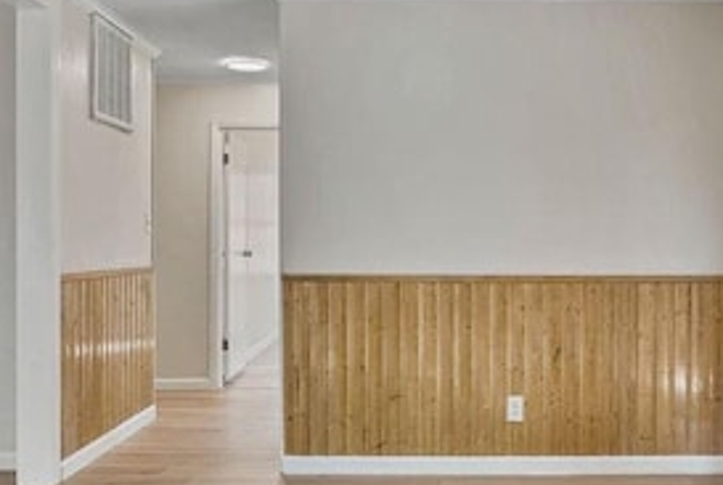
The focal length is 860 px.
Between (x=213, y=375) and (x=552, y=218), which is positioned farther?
(x=213, y=375)

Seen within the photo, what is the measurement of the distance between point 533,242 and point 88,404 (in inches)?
93.9

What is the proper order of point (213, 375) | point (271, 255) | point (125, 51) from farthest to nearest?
point (271, 255) > point (213, 375) > point (125, 51)

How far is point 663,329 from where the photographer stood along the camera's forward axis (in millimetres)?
4091

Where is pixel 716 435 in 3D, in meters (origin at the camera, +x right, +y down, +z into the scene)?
(1.73, 0.94, 4.06)

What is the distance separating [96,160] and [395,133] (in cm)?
160

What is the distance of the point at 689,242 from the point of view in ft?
13.5

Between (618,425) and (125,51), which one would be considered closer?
(618,425)

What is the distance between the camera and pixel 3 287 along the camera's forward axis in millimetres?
4339

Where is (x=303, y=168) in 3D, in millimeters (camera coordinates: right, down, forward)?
(-271, -352, 4184)

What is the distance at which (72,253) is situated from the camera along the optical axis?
14.0ft

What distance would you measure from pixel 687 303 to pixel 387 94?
5.81 feet

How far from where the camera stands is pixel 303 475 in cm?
412

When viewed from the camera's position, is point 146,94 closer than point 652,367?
No

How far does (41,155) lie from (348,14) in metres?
1.56

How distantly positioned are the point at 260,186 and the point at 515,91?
395cm

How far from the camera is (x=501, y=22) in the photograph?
416 centimetres

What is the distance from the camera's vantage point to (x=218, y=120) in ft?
21.4

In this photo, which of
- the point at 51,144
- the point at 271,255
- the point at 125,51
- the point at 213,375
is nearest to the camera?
the point at 51,144

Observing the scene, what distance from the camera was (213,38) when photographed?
5.16m

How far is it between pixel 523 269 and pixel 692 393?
3.37 ft

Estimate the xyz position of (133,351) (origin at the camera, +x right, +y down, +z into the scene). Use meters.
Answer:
(-1.32, 0.64, 5.12)

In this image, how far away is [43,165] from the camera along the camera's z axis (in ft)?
13.2
